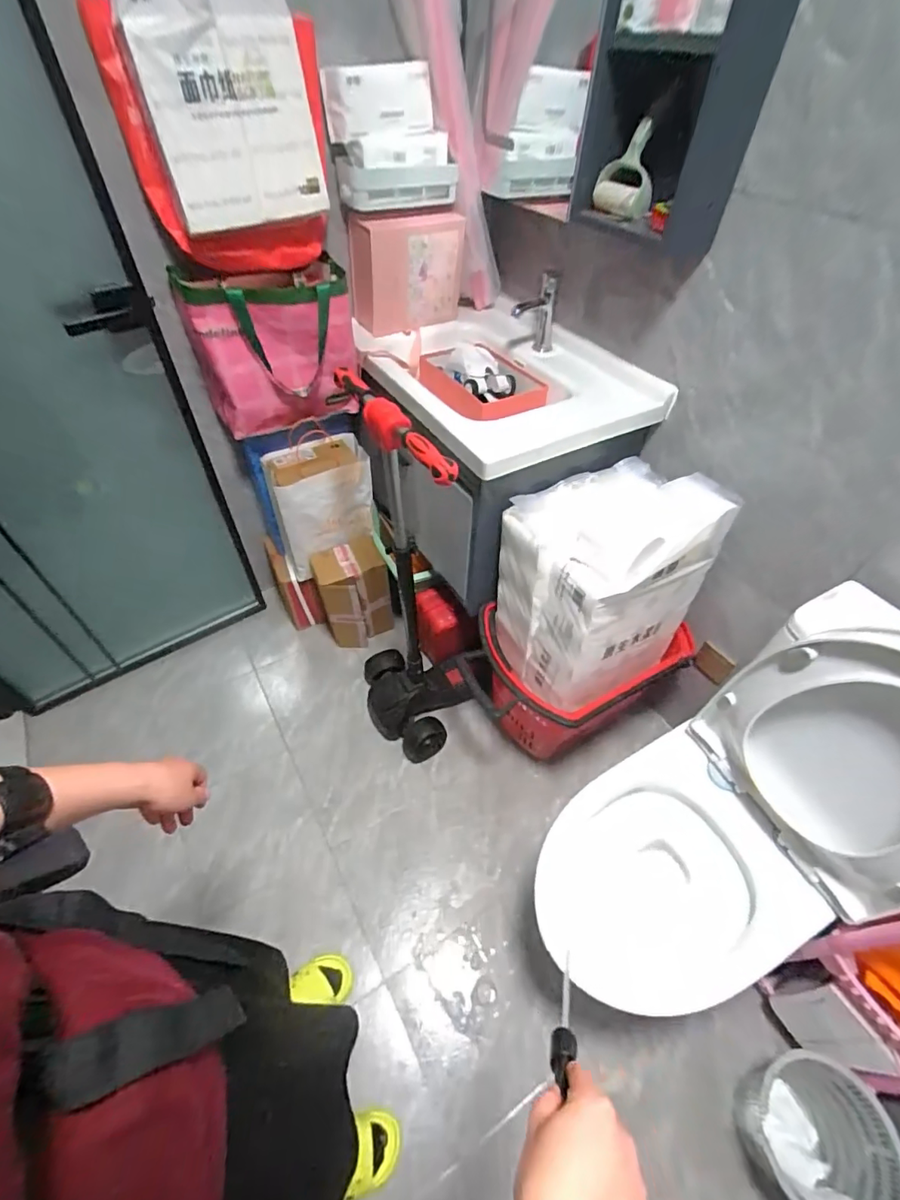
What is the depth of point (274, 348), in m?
1.068
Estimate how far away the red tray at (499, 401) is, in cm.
116.4
